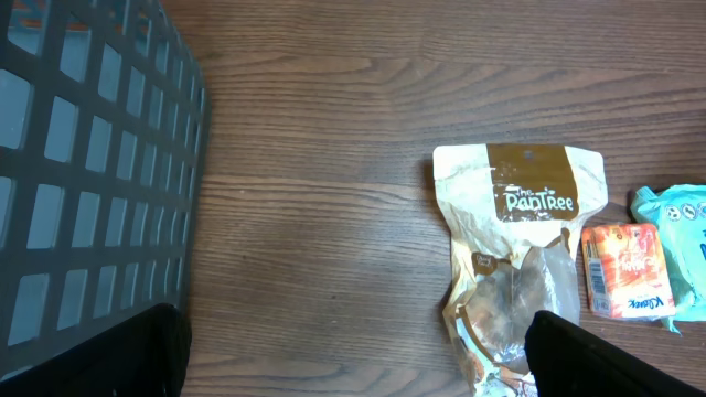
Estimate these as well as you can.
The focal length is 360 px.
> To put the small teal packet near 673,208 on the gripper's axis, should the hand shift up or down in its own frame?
down
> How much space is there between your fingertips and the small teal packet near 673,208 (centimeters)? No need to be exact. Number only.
34
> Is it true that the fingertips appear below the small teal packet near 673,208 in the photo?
yes
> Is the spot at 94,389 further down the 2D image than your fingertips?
yes
